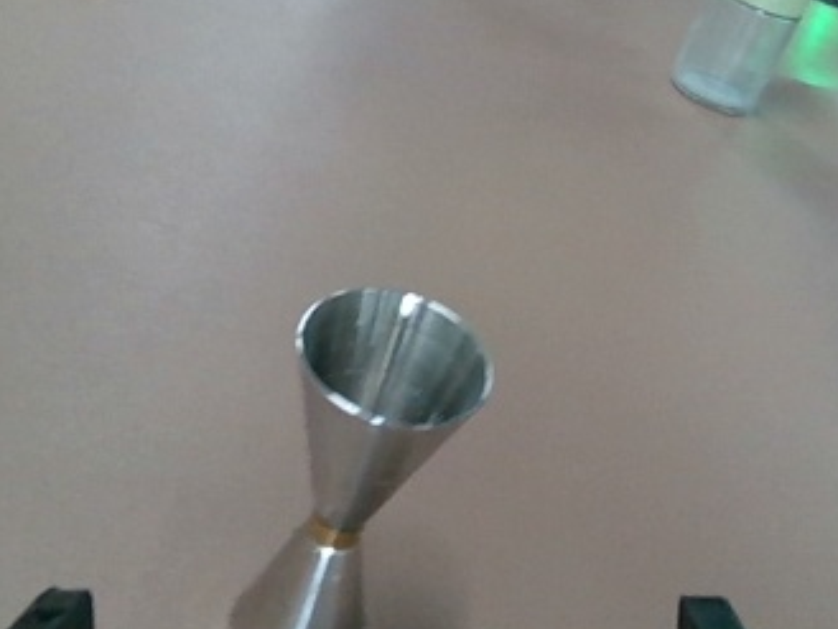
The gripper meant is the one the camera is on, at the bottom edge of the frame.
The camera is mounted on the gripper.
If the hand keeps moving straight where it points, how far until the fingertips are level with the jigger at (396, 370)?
9.4 centimeters
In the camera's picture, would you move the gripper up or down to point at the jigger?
up
